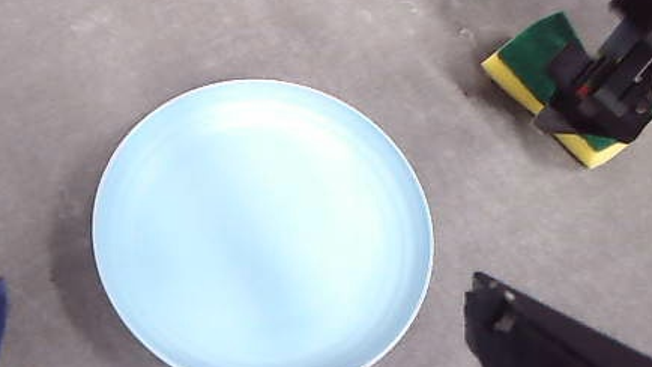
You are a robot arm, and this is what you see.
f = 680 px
How far ahead along the tool axis is the cloth @ [540, 62] from the TCP?
35.9 cm.
Would a move to the left bring the gripper in line with the cloth @ [540, 62]?
No.
